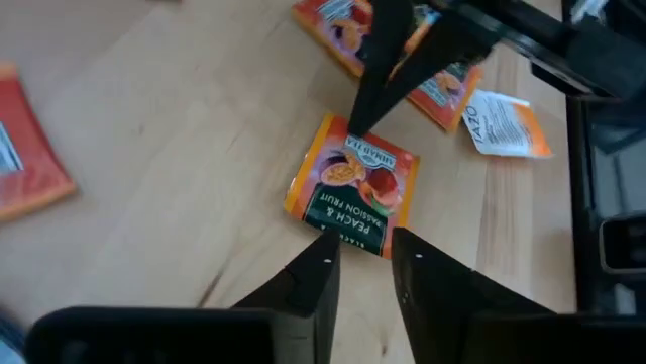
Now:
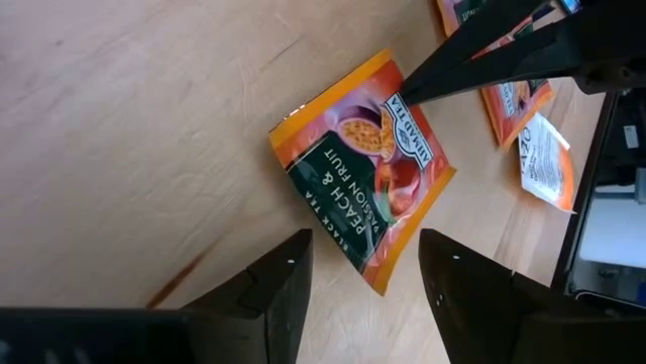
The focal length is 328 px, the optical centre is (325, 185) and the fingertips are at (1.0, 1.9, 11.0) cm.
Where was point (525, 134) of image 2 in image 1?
[470, 112]
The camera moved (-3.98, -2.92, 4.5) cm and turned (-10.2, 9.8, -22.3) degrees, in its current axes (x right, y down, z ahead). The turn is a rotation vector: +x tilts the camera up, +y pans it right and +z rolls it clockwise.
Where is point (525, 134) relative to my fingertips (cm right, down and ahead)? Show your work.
Match in image 1: (470, 112)
Lens distortion: small
Without the rotation = (470, 112) rotated by (10.2, -9.8, 22.3) degrees = (440, 106)
Shift in x = 440 − 525 = -85 px
Pixels from centre = 440 − 325 = 115 px
Depth = (focal length × move right − pixels from centre × move ahead) ÷ shift = (328 × (-3.98) − 115 × 4.5) ÷ (-85) = (-1305.44 − 517.5) ÷ (-85) = -1822.94 ÷ (-85) = 21.4 cm
Right of the camera = (x − centre x) × depth ÷ focal length = (525 − 325) × 21.4 ÷ 328 = 13.0 cm
Down from the camera = (y − centre y) × depth ÷ focal length = (134 − 185) × 21.4 ÷ 328 = -3.3 cm
Offset = (right, down, depth) − fingertips = (13.0, -3.3, 21.4) − (1.0, 1.9, 11.0) = (12.0, -5.2, 10.4) cm
Would the fingertips close on that exact spot? no
